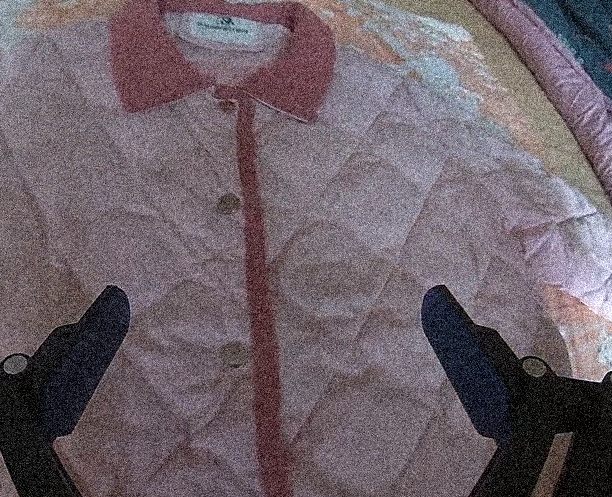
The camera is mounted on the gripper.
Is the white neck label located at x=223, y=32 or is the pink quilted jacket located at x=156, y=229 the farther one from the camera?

white neck label

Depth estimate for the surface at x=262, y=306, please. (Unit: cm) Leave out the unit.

21.1

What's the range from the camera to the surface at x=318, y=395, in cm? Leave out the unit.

19.5

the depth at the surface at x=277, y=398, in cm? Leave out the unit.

18.7

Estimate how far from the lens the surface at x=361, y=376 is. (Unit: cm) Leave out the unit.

20.6

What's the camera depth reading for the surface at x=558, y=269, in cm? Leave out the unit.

28.2

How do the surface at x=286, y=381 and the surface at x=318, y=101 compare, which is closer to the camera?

surface at x=286, y=381

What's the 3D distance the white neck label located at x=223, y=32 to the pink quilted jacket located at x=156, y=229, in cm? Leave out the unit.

23.2

